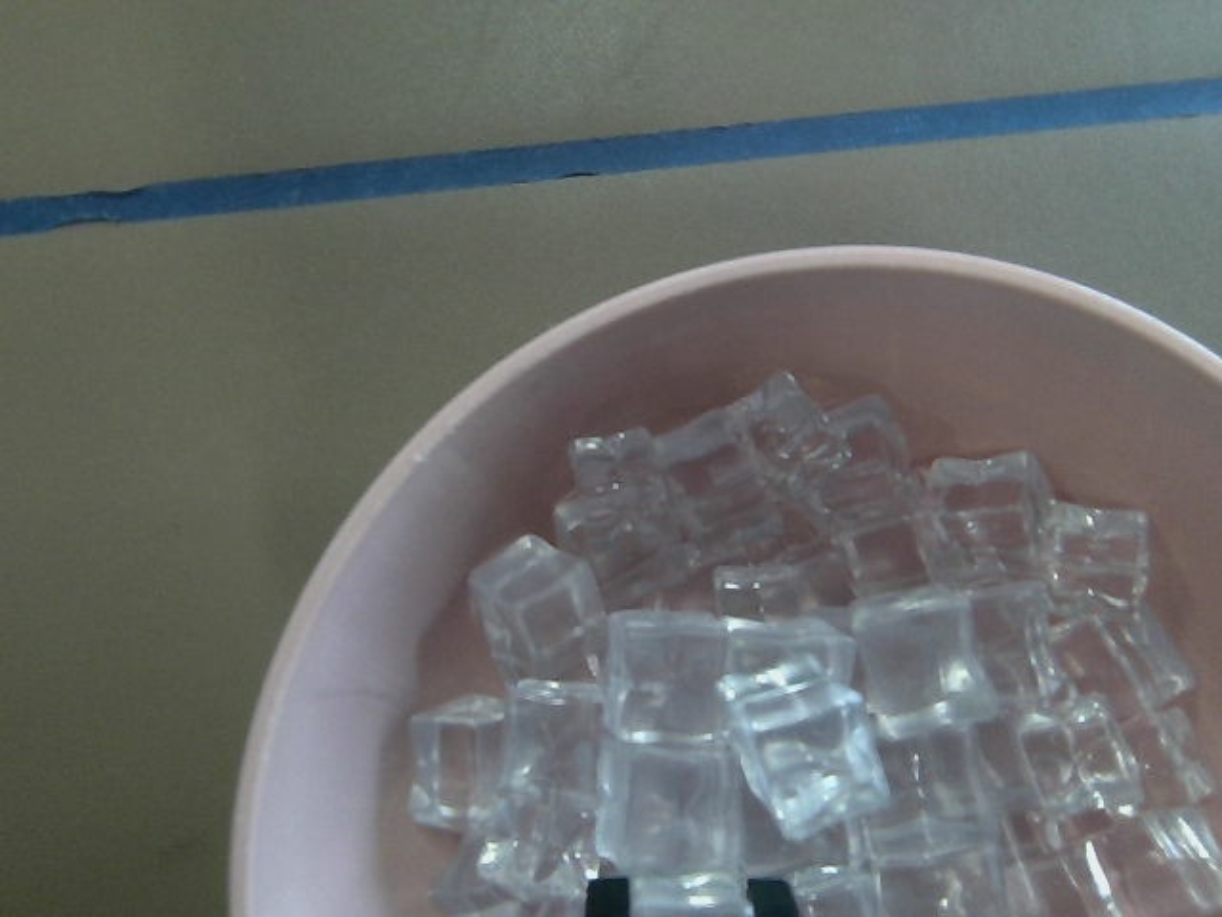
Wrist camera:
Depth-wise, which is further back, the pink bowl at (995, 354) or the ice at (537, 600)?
The ice.
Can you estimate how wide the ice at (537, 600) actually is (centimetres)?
2.6 centimetres.
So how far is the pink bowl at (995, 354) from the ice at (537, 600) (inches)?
4.1 inches.
